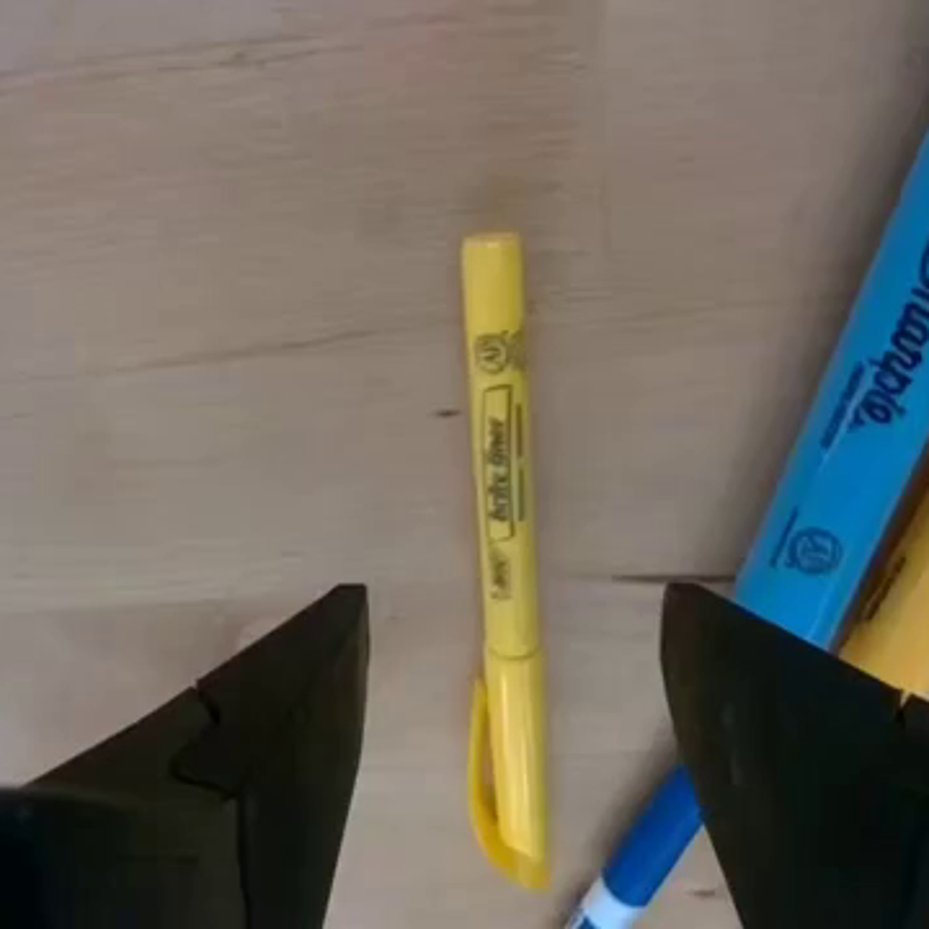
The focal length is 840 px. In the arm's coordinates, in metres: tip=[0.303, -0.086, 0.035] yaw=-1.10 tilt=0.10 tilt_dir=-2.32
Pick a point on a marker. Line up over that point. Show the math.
Marker: at (504, 543)
Spot straight below the gripper: (465, 490)
Offset right in the picture ≈ 0.007 m
Offset up in the picture ≈ -0.009 m
Picture right, in the arm's axes = (cos(yaw), sin(yaw)) = (cos(-1.10), sin(-1.10)) = (0.454, -0.891)
Picture up, in the arm's axes = (-sin(yaw), cos(yaw)) = (0.891, 0.454)
Move = offset right × picture right + offset up × picture up = 0.007 × (0.454, -0.891) + (-0.009) × (0.891, 0.454) = (-0.005, -0.010) m
Goal = tip + move = (0.303, -0.086) + (-0.005, -0.010) = (0.298, -0.096) m
Distance to move = √((-0.005)² + (-0.010)²) = 0.011 m
Lined up to begin with (within 0.02 m)? 0.011 < 0.02, so yes
